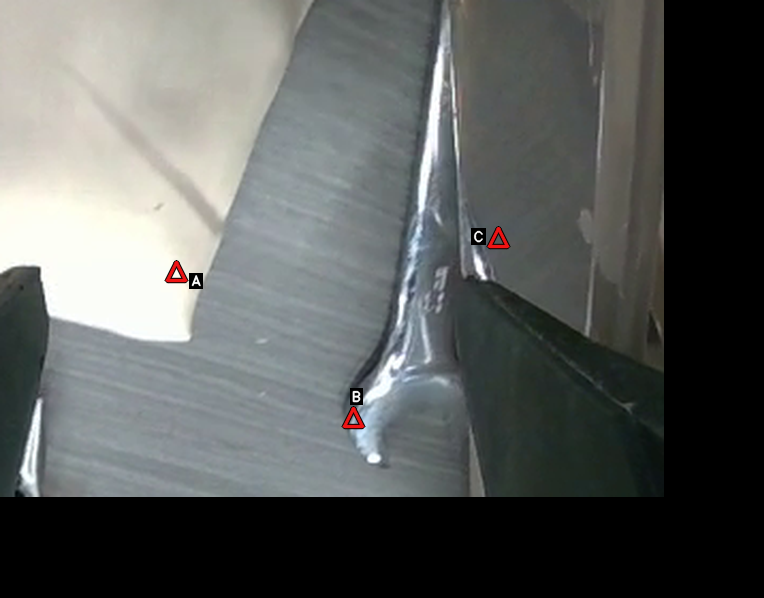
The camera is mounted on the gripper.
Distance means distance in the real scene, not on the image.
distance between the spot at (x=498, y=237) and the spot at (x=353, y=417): 8.6 cm.
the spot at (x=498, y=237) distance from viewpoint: 22.6 cm.
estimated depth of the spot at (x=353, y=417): 27.8 cm.
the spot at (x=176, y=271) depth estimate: 19.3 cm.
